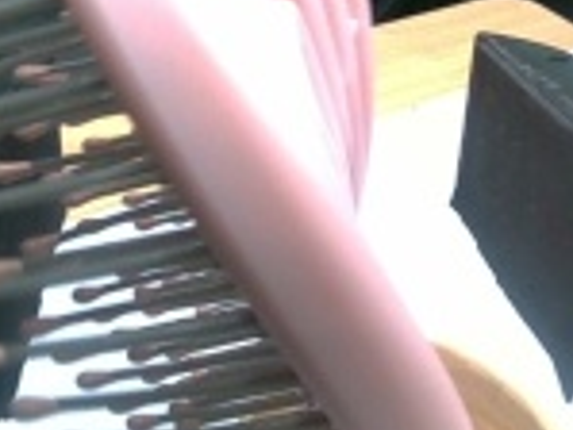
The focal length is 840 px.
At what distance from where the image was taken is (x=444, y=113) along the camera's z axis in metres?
0.430

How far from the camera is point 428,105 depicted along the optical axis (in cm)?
43.2

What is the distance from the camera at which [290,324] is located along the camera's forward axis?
0.213 ft

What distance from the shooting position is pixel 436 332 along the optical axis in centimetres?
31.8

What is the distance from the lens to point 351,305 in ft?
0.215

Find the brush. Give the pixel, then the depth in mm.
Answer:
(232, 170), 59 mm

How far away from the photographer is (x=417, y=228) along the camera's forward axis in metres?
0.359

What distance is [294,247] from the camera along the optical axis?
6.2 centimetres

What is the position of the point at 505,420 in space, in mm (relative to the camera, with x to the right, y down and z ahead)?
(51, 48, 203)

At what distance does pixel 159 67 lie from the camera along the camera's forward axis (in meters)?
0.056
